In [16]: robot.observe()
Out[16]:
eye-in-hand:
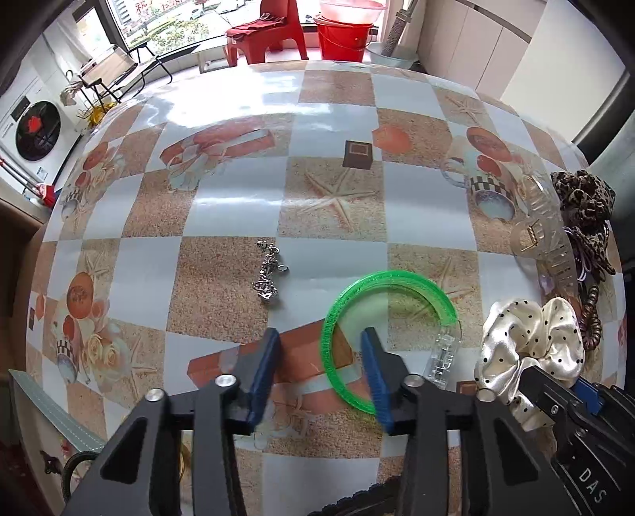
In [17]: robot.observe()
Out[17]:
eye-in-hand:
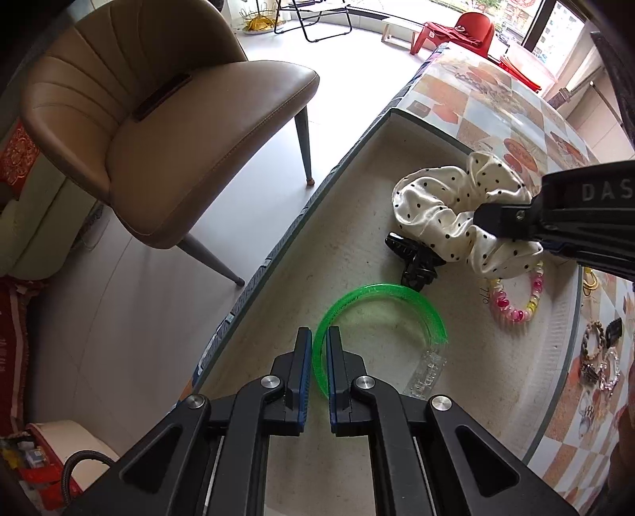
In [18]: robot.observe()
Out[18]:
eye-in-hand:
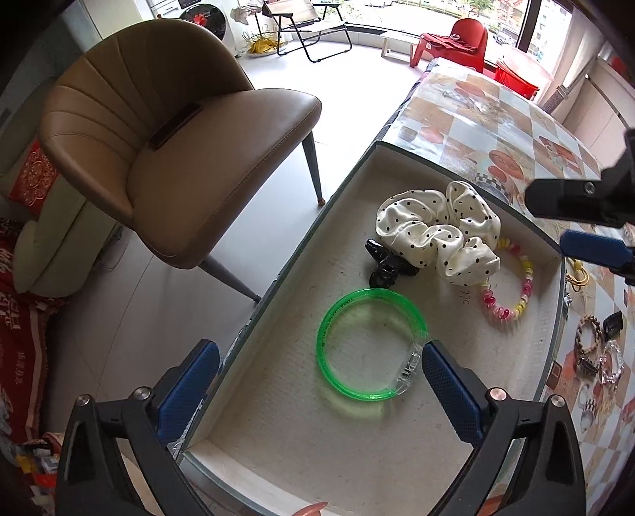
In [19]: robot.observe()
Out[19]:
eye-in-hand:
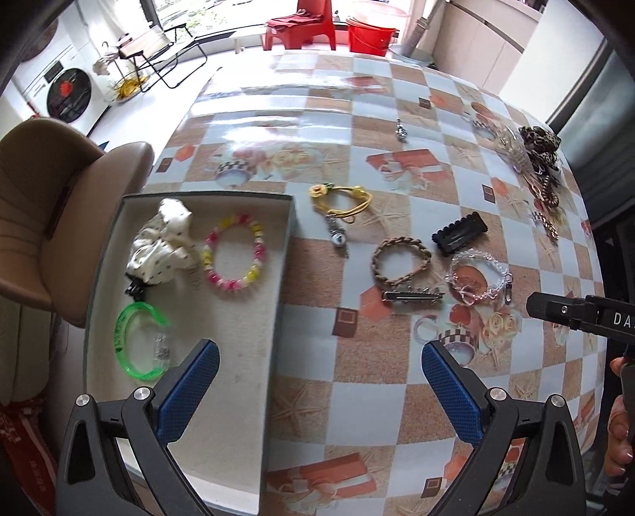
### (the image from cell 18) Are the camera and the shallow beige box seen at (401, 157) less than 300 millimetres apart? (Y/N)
Y

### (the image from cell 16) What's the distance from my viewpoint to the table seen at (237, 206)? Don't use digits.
one hundred fifty-one millimetres

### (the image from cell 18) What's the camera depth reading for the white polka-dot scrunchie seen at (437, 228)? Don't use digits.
one hundred sixty millimetres

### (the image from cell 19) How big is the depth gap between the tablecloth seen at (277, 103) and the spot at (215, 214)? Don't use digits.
sixty-one millimetres

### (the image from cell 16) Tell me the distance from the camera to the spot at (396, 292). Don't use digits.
one hundred thirty-five millimetres

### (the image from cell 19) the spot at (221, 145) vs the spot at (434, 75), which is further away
the spot at (434, 75)

